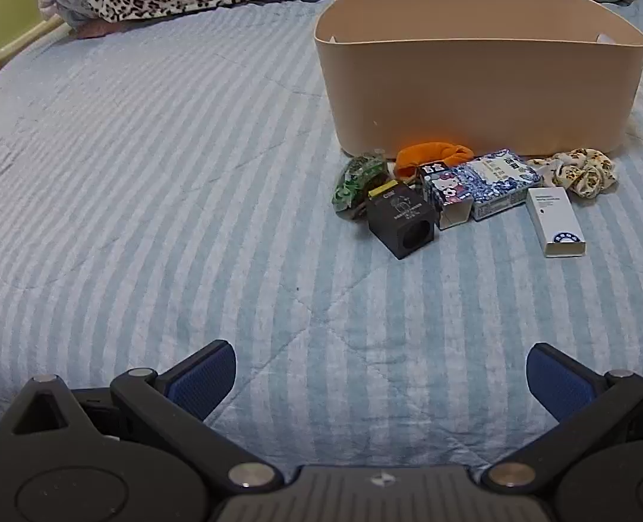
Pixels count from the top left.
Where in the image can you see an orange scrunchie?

(430, 156)

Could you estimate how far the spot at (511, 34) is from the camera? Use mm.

429

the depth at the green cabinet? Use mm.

no green cabinet visible

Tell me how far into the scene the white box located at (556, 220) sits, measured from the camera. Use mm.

280

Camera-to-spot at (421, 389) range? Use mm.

252

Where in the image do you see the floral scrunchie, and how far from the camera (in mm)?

(582, 170), 310 mm

